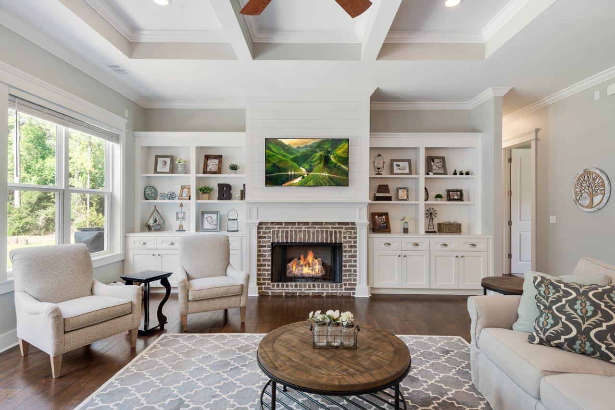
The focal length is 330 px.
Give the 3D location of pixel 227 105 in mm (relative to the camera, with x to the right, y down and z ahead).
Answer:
(-1273, -1582, 5270)

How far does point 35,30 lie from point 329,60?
2.82m

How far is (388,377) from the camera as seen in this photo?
1.64m

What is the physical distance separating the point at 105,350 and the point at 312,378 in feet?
7.23

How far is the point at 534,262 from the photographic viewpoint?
5.17 meters

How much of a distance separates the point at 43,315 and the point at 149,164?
10.8 feet

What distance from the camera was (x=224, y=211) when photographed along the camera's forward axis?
5324 mm

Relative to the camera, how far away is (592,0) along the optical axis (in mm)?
2512

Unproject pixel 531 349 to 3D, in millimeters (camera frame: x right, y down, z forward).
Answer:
(1243, 806, 1848)

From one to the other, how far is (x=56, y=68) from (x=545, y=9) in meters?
4.57

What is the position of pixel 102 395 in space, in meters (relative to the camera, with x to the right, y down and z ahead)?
(-1.34, 1.25, 2.17)

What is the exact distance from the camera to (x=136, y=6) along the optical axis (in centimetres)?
312

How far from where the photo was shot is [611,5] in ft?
8.42

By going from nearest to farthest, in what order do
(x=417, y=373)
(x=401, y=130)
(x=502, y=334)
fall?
(x=502, y=334) → (x=417, y=373) → (x=401, y=130)

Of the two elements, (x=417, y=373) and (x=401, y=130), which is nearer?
(x=417, y=373)

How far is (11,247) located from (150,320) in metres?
1.46

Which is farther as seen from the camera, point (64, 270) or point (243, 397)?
point (64, 270)

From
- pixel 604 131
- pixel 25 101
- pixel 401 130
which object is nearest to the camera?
pixel 25 101

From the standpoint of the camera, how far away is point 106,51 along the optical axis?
3494mm

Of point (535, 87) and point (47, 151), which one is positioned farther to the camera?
point (535, 87)

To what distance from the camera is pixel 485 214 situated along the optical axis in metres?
4.80

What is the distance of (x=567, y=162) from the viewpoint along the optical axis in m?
4.55

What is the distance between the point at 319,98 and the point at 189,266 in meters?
2.79
